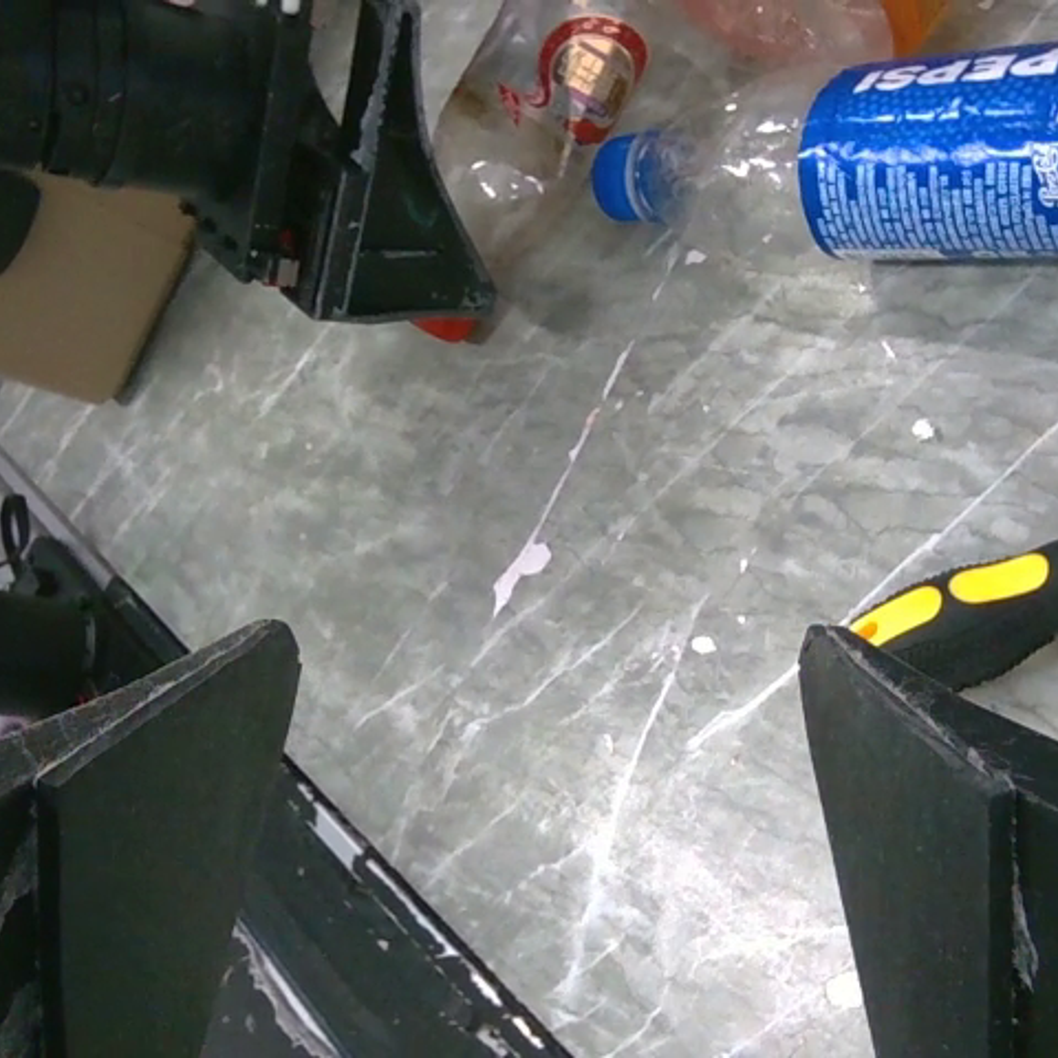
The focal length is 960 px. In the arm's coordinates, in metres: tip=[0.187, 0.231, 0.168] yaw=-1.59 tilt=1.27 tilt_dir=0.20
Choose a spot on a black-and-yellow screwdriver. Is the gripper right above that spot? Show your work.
Black-and-yellow screwdriver: pixel (979, 616)
Where the gripper would land: (889, 738)
Offset right in the picture ≈ 0.035 m
Offset up in the picture ≈ 0.025 m
Picture right, in the arm's axes = (cos(yaw), sin(yaw)) = (cos(-1.59), sin(-1.59)) = (-0.019, -1.000)
Picture up, in the arm's axes = (-sin(yaw), cos(yaw)) = (1.000, -0.019)
Move = offset right × picture right + offset up × picture up = 0.035 × (-0.019, -1.000) + 0.025 × (1.000, -0.019) = (0.024, -0.035) m
Goal = tip + move = (0.187, 0.231) + (0.024, -0.035) = (0.211, 0.196) m
Distance to move = √(0.024² + (-0.035)²) = 0.042 m
Lined up (within 0.02 m)? 0.042 ≥ 0.02, so no
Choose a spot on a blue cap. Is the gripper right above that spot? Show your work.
Blue cap: pixel (618, 177)
Where the gripper would land: (889, 738)
Offset right in the picture ≈ -0.062 m
Offset up in the picture ≈ 0.192 m
Picture right, in the arm's axes = (cos(yaw), sin(yaw)) = (cos(-1.59), sin(-1.59)) = (-0.019, -1.000)
Picture up, in the arm's axes = (-sin(yaw), cos(yaw)) = (1.000, -0.019)
Move = offset right × picture right + offset up × picture up = -0.062 × (-0.019, -1.000) + 0.192 × (1.000, -0.019) = (0.193, 0.058) m
Goal = tip + move = (0.187, 0.231) + (0.193, 0.058) = (0.380, 0.289) m
Distance to move = √(0.193² + 0.058²) = 0.202 m
Lined up (within 0.02 m)? 0.202 ≥ 0.02, so no
